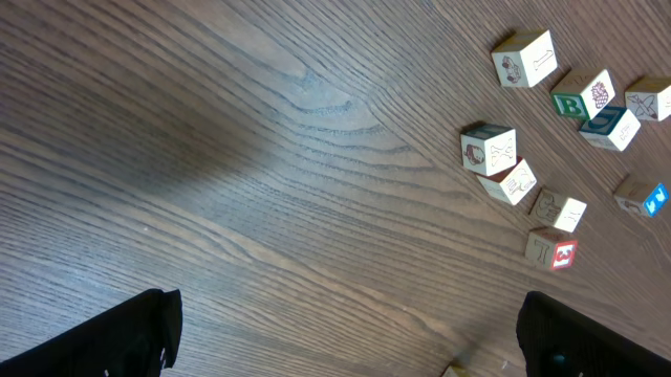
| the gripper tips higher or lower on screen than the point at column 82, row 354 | higher |
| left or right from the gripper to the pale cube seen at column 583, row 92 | right |
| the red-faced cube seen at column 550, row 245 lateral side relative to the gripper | right |
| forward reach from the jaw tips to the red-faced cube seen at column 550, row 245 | 20.2 centimetres |
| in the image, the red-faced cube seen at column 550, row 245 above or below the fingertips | above |
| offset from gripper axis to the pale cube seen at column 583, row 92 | right 20.1 centimetres; up 2.3 centimetres |
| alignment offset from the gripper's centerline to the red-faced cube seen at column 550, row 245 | right 20.9 centimetres; down 12.2 centimetres |
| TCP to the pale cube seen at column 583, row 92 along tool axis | 21.2 centimetres |
